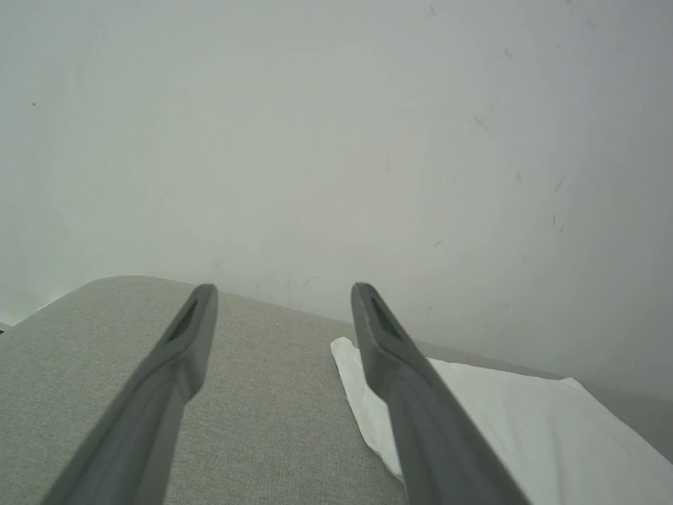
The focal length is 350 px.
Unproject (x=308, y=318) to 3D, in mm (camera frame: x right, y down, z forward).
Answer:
(-41, 95, 497)

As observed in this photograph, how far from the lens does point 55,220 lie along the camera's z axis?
2.055 feet

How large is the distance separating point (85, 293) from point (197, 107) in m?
0.333

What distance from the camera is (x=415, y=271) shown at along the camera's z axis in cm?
63.0

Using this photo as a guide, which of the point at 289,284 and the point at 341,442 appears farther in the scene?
the point at 289,284

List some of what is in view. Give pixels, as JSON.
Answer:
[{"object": "white hem", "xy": [481, 413]}]

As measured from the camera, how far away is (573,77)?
0.511m

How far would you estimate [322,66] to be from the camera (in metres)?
0.513

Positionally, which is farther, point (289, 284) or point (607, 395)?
point (289, 284)

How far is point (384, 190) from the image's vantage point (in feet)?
1.901

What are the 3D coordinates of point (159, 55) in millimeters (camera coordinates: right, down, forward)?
(-281, -316, 509)

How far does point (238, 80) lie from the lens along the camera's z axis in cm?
52.2

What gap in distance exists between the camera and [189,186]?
0.589m

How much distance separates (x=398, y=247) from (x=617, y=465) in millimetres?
377

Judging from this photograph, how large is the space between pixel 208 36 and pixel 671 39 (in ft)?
2.178

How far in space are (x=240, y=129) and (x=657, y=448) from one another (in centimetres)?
68.2

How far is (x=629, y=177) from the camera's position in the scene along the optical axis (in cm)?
55.8
